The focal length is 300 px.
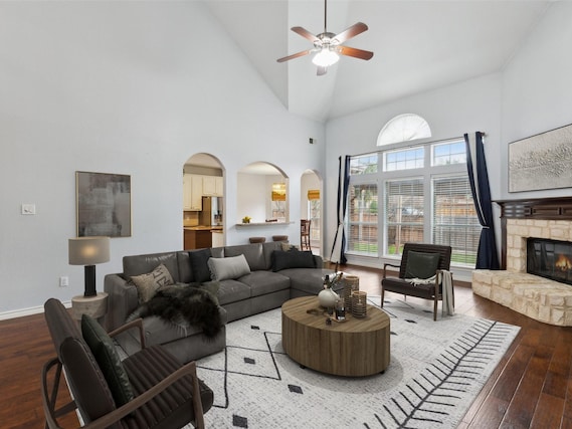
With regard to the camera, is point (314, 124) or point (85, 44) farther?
point (314, 124)

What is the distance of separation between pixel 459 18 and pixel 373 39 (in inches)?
52.4

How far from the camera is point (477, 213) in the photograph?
5663 mm

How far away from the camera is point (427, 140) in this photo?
20.5 ft

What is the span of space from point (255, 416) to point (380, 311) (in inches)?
58.1

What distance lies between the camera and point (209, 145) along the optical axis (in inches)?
220

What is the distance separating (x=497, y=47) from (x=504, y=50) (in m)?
0.13

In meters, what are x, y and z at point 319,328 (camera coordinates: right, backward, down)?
(0.27, -2.47, 0.93)

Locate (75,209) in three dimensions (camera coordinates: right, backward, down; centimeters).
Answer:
(-299, -412, -7)

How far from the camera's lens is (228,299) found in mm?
3479

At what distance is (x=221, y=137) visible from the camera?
5783mm

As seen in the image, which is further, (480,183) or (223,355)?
(480,183)

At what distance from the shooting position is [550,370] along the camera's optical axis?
2.63 meters

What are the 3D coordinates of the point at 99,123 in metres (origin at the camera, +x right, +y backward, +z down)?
(-2.76, -4.29, -1.35)

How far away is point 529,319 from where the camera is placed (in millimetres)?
3850

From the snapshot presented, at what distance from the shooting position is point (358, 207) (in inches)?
300

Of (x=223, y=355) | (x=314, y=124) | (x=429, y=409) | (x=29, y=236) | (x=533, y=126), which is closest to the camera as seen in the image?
(x=429, y=409)

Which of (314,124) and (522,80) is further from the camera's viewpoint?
(314,124)

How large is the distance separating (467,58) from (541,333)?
4.49 meters

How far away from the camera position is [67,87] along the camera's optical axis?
4.02 metres

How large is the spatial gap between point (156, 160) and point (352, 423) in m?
4.53

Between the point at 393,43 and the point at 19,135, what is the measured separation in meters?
6.02

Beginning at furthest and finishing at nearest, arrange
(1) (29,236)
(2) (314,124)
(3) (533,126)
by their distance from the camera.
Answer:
(2) (314,124)
(3) (533,126)
(1) (29,236)
